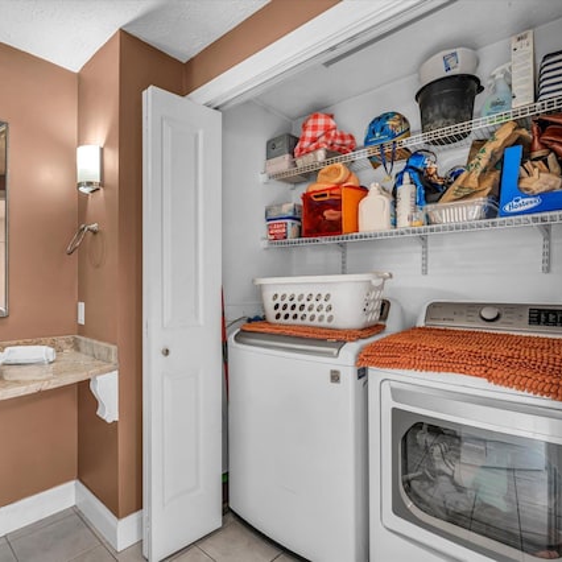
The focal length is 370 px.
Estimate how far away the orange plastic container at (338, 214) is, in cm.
201.2
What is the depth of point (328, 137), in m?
2.119
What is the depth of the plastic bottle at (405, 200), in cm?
175.4
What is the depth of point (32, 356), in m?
1.769
